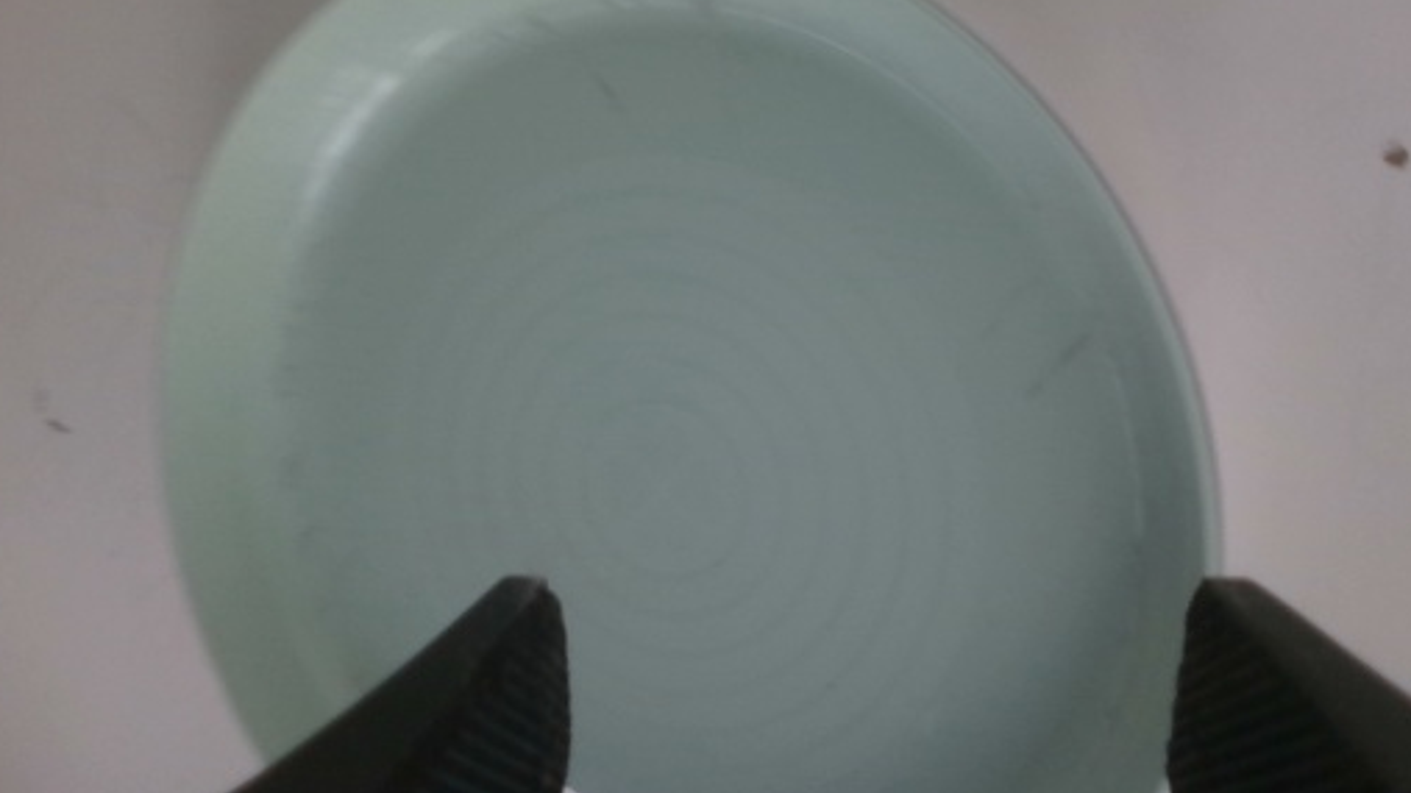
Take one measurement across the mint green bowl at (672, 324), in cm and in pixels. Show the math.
Real span ≈ 16.4 cm
Edges: (168, 370), (1186, 370)
Span in the image = 1186 − 168 = 1018 px
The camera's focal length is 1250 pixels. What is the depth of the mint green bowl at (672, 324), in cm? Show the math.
Distance from the camera = focal length × real span ÷ span in the image = 1250 × 16.4 ÷ 1018 = 20.1 cm
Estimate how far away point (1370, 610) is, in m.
0.185
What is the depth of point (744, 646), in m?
0.200
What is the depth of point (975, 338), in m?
0.191
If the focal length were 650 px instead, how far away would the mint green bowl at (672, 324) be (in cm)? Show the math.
Distance from the camera = focal length × real span ÷ span in the image = 650 × 16.4 ÷ 1018 = 10.5 cm
